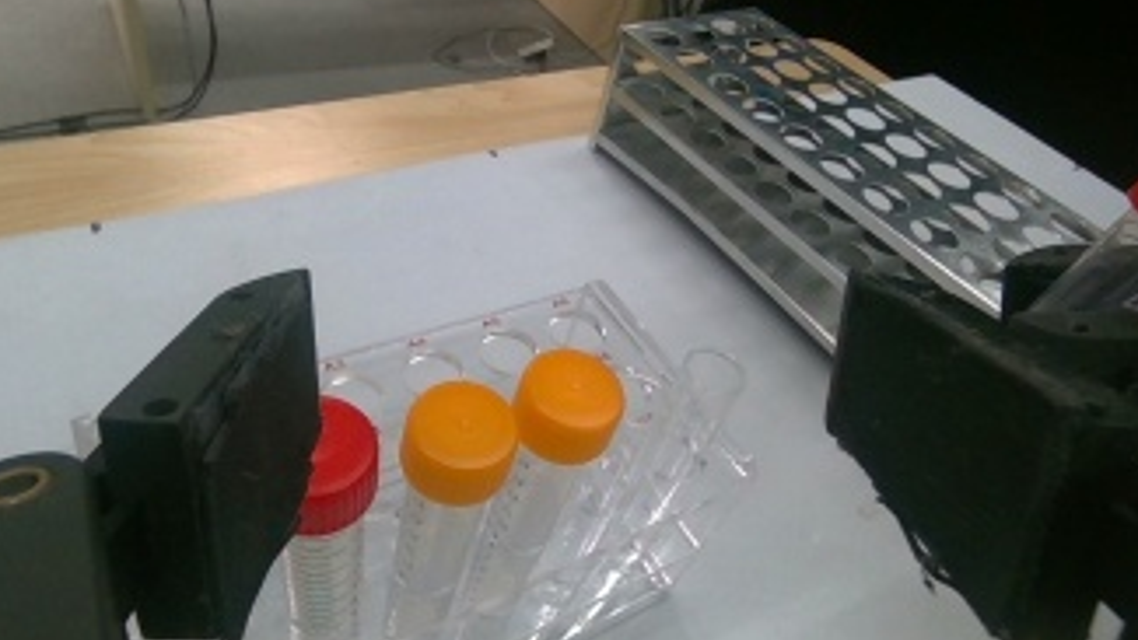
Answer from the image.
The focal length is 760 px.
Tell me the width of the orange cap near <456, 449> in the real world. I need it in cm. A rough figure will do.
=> 2 cm
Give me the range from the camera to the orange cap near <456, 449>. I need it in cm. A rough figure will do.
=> 13 cm
